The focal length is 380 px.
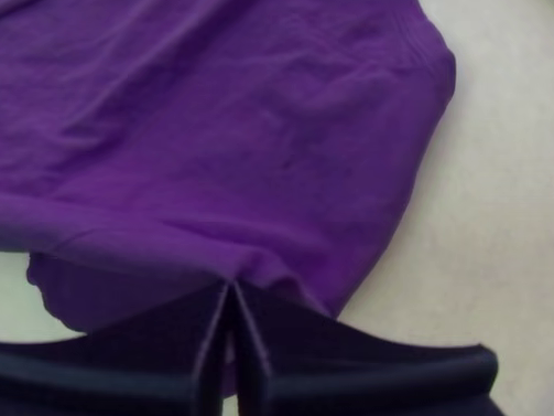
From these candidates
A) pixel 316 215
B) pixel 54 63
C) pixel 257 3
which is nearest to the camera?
pixel 316 215

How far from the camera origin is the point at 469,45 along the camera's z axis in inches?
7.29

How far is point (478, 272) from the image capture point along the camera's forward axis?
172mm

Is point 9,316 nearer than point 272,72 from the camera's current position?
No

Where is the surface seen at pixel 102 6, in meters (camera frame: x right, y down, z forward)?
(-0.125, -0.149, 0.228)

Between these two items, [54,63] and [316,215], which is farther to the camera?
[54,63]

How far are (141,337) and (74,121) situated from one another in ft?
0.66

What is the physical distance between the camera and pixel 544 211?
0.17 m

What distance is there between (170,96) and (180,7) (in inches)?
2.50

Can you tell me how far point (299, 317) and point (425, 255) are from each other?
130 mm

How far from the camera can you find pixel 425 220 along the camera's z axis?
0.592ft

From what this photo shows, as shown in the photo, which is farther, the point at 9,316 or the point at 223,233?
the point at 9,316

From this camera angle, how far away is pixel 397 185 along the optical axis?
17.0 centimetres

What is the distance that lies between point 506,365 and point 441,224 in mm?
87

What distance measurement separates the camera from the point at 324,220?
0.556 feet

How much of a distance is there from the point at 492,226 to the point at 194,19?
0.669 feet

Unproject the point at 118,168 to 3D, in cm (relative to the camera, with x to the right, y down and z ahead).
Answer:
(-9.1, -2.3, 20.3)

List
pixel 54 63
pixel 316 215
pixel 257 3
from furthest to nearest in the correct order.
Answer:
pixel 54 63, pixel 257 3, pixel 316 215

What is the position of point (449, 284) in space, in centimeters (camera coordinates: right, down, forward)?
(8.8, 3.8, 17.4)

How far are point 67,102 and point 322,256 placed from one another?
0.19m

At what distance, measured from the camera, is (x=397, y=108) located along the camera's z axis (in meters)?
0.17

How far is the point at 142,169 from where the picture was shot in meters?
0.20

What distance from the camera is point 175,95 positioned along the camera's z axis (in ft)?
0.68
